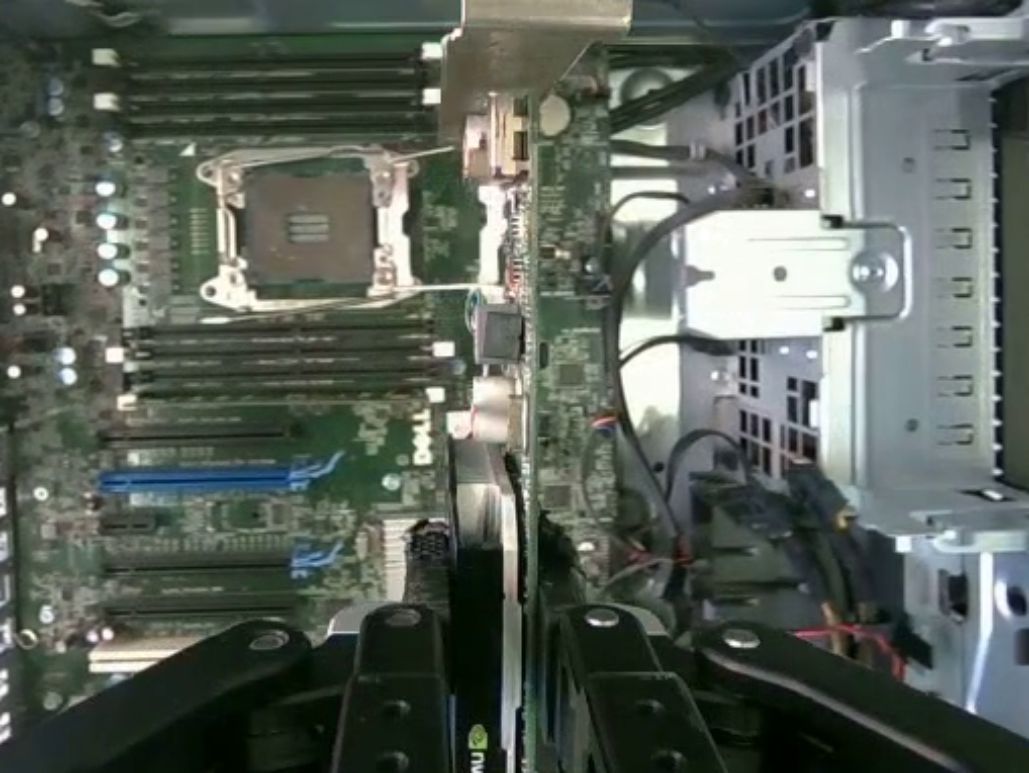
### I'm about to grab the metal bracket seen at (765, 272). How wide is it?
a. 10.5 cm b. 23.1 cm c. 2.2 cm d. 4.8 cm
d

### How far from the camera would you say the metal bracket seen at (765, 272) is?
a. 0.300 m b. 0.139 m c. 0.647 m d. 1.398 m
a

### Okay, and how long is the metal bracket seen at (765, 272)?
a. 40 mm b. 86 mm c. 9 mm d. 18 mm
b

